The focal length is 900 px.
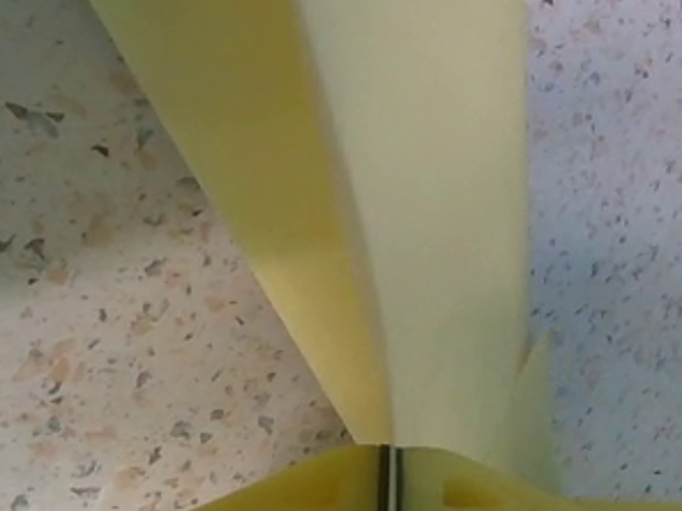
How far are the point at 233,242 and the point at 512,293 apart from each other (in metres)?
0.06

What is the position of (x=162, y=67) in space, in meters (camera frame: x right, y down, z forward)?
(-0.022, -0.023, 0.108)

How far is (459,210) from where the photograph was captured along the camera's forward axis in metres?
0.14

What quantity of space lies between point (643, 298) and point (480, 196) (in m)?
0.07

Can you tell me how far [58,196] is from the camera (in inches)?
4.36

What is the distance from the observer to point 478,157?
14.3 cm

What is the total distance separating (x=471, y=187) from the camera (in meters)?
0.14

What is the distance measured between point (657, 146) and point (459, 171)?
59mm

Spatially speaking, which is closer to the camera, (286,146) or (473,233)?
(286,146)

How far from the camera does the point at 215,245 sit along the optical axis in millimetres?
127

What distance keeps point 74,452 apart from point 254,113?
0.05 meters

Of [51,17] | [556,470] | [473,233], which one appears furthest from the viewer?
[556,470]

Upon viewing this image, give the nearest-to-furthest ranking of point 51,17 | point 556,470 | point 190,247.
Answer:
point 51,17, point 190,247, point 556,470

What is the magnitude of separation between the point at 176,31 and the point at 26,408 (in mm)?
53

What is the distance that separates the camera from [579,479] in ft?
0.69

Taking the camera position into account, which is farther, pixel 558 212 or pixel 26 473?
pixel 558 212

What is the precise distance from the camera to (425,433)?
0.521ft

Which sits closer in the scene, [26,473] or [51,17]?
[51,17]

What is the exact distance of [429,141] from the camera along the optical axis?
0.13 metres

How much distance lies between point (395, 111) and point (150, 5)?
0.04 metres

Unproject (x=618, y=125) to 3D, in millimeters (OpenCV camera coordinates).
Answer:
(53, -25, 167)

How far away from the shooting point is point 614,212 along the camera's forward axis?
177mm

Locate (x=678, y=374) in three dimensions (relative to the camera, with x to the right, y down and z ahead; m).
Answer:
(0.082, 0.029, 0.218)
